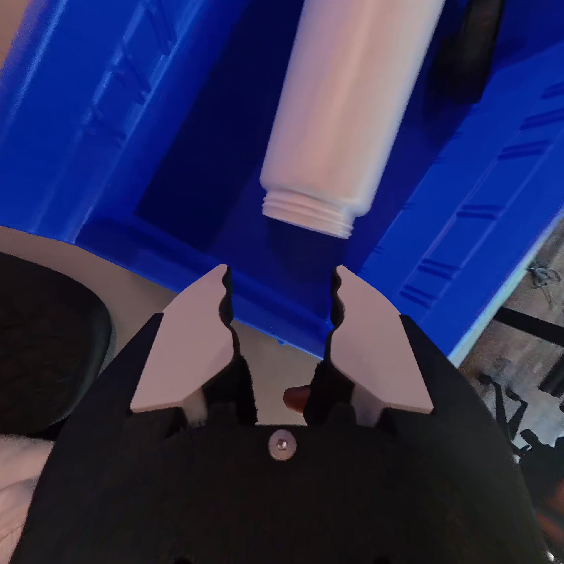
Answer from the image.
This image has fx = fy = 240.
Question: How far from the camera would you say the blue bin @ x=128, y=128 is?
Answer: The camera is 108 mm from the blue bin @ x=128, y=128.

Question: Where along the depth axis is the white bottle @ x=332, y=116, counting from the camera?
Answer: 106 mm from the camera.

Question: Camera-wise, point x=539, y=58 or point x=369, y=379, which is closer?
Answer: point x=369, y=379

Question: Looking at this photo, what's the depth of point x=89, y=217?
Answer: Its depth is about 118 mm.

